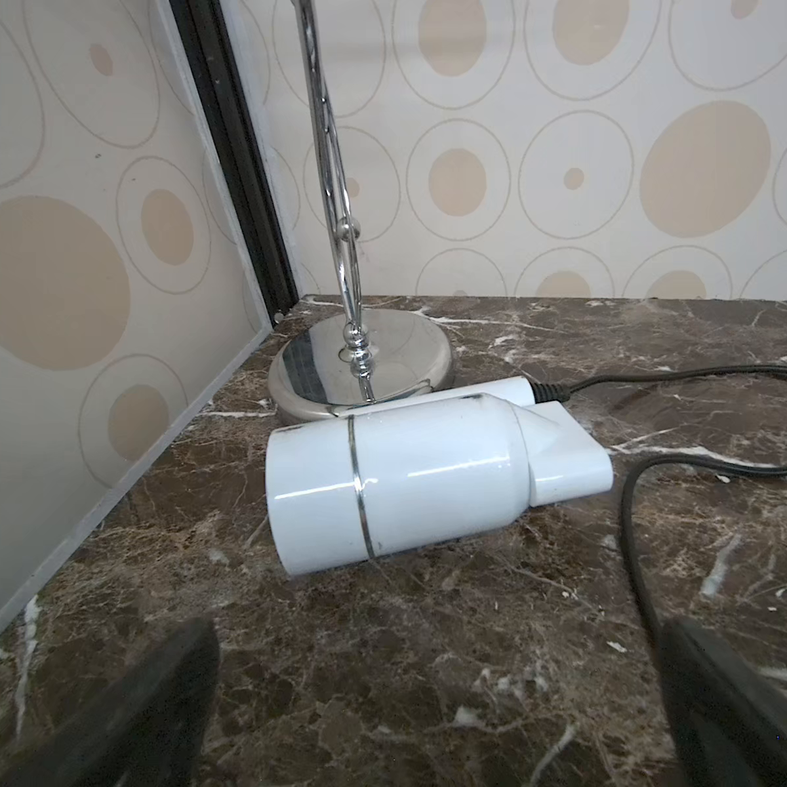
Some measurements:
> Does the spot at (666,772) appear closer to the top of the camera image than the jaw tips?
No
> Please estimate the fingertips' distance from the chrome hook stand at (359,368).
Around 25.6 cm
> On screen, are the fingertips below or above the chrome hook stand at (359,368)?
Below
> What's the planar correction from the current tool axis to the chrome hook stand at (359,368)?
Left by 5.9 cm, down by 4.8 cm
